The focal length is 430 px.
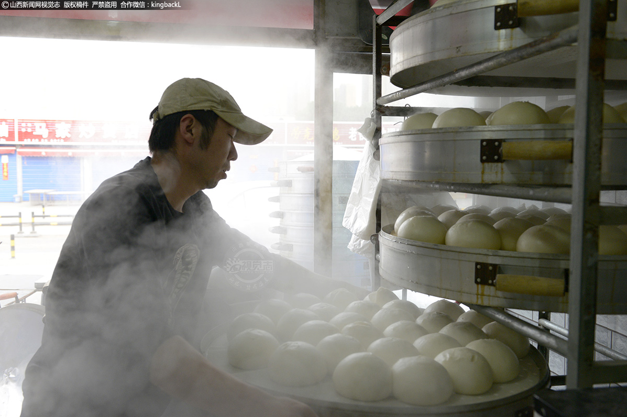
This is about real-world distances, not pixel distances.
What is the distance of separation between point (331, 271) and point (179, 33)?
1.90 meters

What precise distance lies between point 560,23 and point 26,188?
3612 millimetres

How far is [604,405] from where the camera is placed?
0.59 m

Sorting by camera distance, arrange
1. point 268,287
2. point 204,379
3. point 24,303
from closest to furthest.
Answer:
point 204,379, point 268,287, point 24,303

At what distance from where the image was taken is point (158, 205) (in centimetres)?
111

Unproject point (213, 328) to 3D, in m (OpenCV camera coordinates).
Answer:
(-0.32, 0.38, 1.37)

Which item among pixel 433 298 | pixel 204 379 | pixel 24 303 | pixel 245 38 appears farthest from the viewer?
pixel 433 298

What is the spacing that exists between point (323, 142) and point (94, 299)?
2.18m

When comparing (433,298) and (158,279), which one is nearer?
(158,279)

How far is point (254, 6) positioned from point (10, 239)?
2.58 meters

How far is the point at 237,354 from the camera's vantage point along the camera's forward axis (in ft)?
3.60

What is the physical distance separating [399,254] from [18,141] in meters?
3.26

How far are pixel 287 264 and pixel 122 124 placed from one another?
2.04 meters

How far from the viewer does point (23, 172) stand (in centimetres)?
330

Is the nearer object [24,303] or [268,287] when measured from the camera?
[268,287]

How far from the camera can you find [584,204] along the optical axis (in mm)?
721

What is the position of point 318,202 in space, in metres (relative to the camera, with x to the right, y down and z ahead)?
(0.03, -0.04, 3.03)

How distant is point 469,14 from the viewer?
981 mm

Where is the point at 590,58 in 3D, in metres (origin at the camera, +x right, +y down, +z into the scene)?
(0.46, -0.25, 0.71)

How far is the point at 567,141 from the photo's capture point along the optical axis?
2.74 ft

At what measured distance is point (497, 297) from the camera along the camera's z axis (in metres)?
0.94

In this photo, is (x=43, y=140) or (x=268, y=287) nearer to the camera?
(x=268, y=287)

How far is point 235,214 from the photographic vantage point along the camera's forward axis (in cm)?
320
